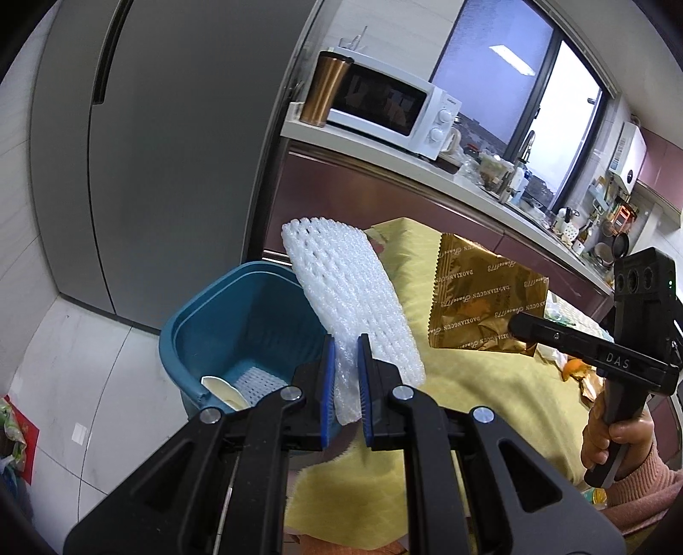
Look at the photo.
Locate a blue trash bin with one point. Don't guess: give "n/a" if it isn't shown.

(239, 316)

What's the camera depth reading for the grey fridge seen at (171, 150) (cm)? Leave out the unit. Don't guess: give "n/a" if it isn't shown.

44.6

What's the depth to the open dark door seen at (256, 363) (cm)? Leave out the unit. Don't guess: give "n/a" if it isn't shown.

n/a

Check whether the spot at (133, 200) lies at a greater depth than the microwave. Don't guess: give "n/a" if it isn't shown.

no

